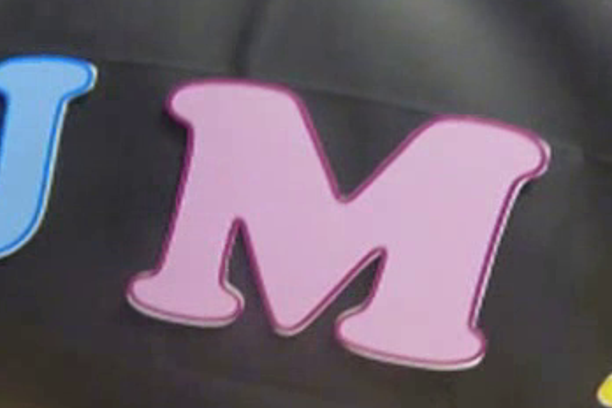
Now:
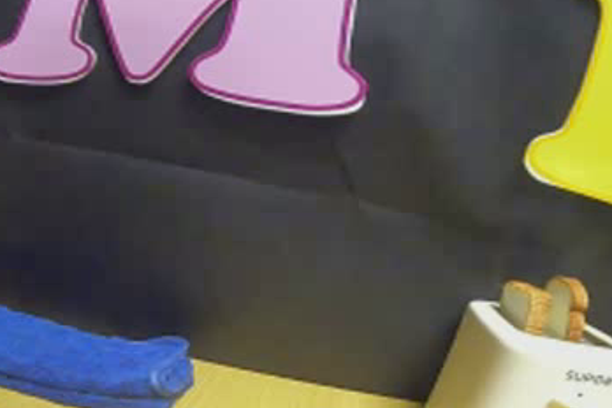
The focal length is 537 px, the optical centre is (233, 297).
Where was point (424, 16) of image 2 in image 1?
[544, 267]
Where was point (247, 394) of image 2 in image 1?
out of view
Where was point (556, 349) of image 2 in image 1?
out of view
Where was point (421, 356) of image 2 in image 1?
out of view
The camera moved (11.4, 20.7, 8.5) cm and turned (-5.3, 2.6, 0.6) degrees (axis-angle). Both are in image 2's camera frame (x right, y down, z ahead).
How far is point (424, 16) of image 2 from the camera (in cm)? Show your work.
Same point in image 1: (544, 267)
Lens distortion: too large to triangulate
Estimated depth ≈ 37.5 cm
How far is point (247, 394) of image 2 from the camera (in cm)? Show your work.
Same point in image 1: out of view, so can't triangulate
Estimated depth ≈ 49.9 cm
